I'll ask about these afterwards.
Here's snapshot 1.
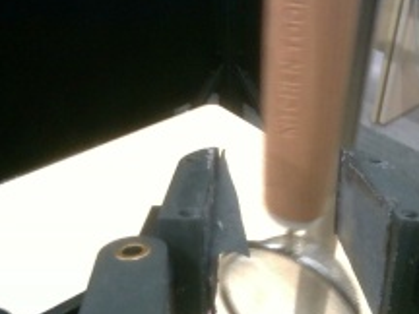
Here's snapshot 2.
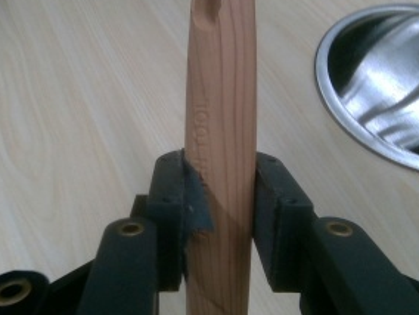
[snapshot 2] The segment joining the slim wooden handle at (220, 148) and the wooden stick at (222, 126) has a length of 0.6 centimeters.
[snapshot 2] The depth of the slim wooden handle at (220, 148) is 8.6 centimeters.
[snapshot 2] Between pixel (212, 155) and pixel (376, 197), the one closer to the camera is pixel (212, 155).
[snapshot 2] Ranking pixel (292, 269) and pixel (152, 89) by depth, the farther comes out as pixel (152, 89).
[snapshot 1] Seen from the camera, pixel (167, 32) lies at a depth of 97.1 centimeters.
